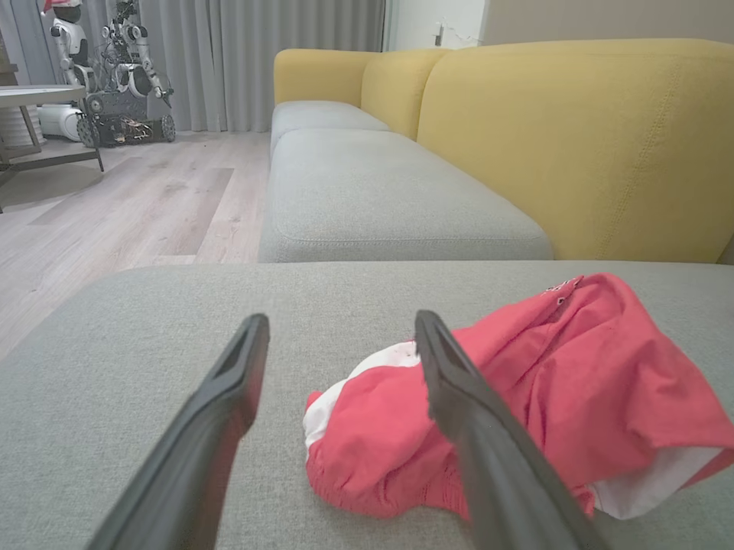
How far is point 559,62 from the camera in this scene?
2.763 feet

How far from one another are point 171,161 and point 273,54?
1607 millimetres

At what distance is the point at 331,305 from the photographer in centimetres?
39.3

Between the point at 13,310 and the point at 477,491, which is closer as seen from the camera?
the point at 477,491

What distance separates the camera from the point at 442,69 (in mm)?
1405

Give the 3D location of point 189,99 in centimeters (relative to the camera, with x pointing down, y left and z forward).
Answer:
(-161.5, 162.9, 334.4)

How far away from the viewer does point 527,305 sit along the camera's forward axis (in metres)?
0.25

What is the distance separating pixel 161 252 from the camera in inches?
50.28

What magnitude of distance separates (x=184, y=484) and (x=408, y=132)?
71.30 inches

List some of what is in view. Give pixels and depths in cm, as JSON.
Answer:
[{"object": "grey fabric seat cushion", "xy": [103, 367], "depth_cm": 29.7}, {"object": "yellow upholstered backrest", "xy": [599, 144], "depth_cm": 70.4}]

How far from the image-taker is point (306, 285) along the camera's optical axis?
43.0 centimetres

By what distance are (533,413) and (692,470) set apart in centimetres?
7.4

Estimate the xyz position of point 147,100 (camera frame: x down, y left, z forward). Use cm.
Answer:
(-141.5, 177.0, 290.1)

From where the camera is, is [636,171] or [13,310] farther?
[13,310]

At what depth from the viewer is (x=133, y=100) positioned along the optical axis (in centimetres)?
282.7

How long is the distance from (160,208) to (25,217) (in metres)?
0.54

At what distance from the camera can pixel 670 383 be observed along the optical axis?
0.17m

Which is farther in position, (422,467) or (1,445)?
(1,445)
